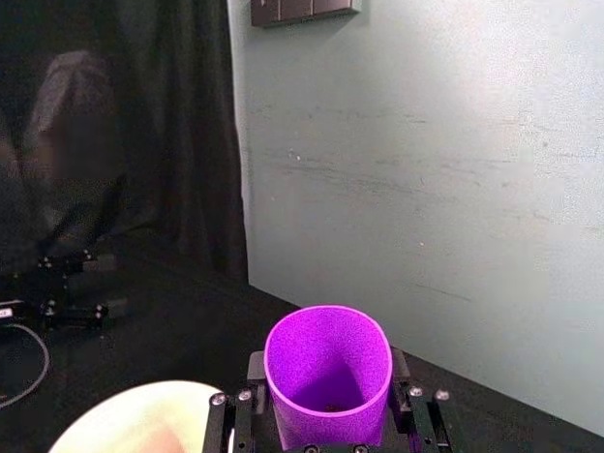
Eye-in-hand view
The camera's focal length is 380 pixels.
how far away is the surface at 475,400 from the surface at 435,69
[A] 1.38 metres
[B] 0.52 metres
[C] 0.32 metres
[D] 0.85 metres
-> B
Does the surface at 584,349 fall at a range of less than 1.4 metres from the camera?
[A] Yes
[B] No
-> A
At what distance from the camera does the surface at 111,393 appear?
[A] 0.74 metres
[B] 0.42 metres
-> B
